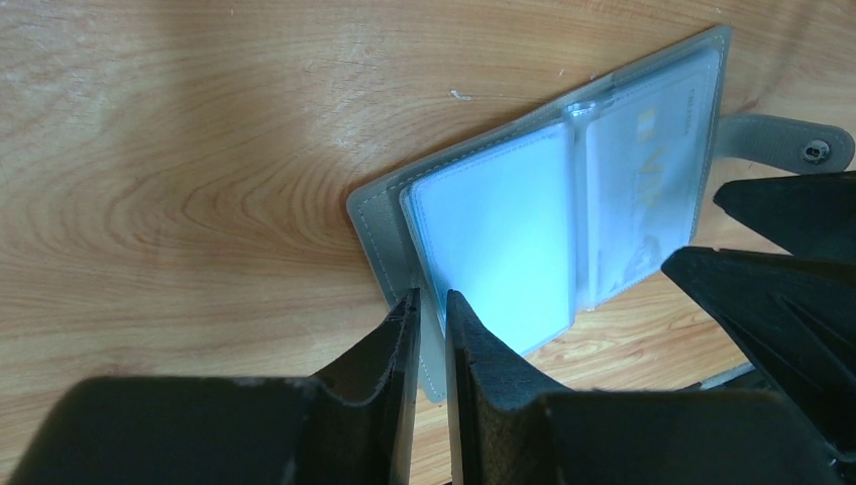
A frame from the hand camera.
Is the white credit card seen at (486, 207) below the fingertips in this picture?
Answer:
no
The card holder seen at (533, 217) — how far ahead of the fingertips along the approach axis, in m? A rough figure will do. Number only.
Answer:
0.02
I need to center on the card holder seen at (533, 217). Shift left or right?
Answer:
right
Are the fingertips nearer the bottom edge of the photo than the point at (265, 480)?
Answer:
no
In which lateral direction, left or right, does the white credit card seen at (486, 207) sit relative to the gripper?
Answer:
right
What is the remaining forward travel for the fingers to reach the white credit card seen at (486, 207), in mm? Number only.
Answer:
17
